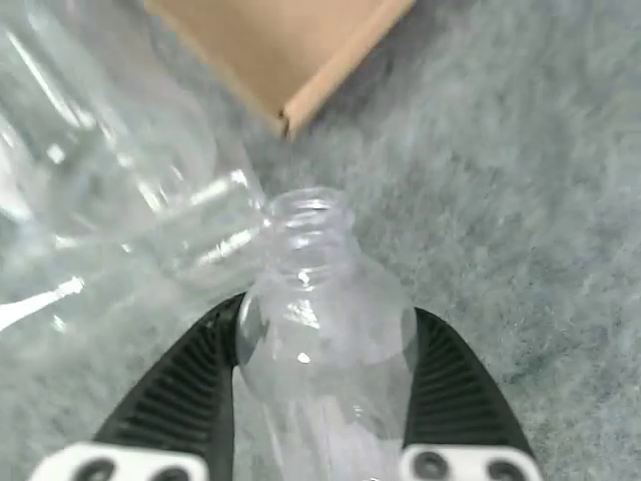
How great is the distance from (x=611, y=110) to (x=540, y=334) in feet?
0.300

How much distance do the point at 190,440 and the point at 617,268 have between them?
176 millimetres

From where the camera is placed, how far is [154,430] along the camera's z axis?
0.082m

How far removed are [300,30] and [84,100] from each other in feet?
0.253

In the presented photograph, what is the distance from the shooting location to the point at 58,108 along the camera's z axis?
15.2cm

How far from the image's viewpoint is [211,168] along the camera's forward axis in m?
0.160

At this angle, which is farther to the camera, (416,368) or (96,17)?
(96,17)

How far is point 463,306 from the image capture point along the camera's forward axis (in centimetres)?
17.8

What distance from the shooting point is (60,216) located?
156mm

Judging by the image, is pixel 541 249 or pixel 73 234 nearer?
pixel 73 234

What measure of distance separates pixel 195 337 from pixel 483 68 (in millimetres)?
137

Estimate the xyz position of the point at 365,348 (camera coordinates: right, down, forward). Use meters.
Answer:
(0.009, 0.027, 0.114)

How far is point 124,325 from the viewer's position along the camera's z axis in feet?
0.536

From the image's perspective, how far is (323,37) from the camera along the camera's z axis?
0.158m

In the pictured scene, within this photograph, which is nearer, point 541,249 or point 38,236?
point 38,236

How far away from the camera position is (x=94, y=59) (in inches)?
5.95

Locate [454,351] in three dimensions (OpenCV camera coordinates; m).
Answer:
(0.030, 0.027, 0.111)

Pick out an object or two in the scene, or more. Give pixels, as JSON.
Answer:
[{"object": "clear bottle", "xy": [310, 250]}]
